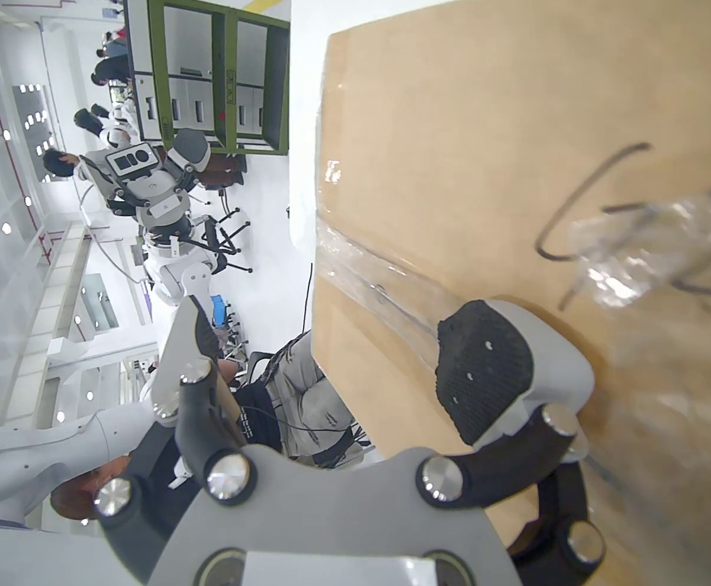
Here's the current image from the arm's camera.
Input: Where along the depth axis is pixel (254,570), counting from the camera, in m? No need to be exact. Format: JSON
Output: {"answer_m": 0.04}
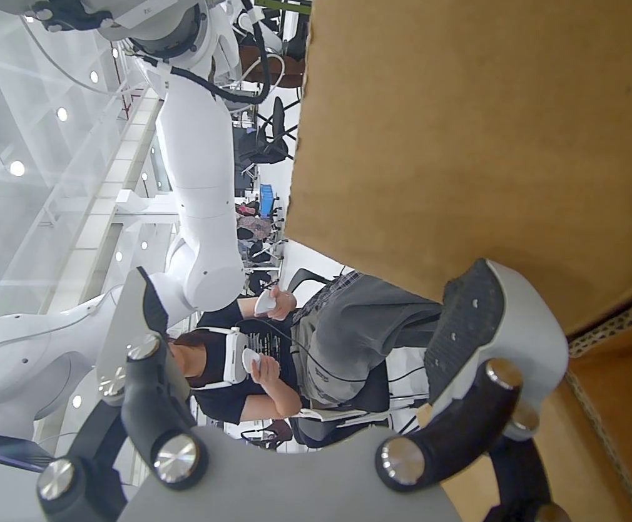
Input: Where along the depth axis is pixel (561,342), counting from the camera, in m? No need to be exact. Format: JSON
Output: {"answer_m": 0.07}
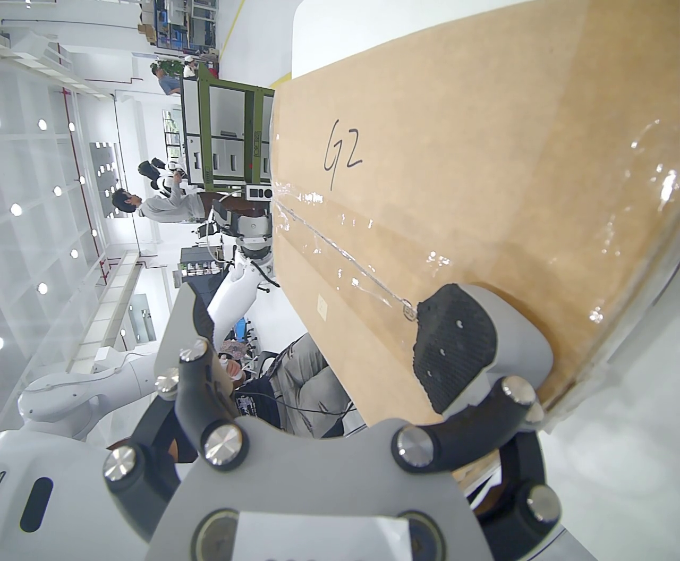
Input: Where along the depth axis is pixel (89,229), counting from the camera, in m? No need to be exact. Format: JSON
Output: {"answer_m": 5.23}
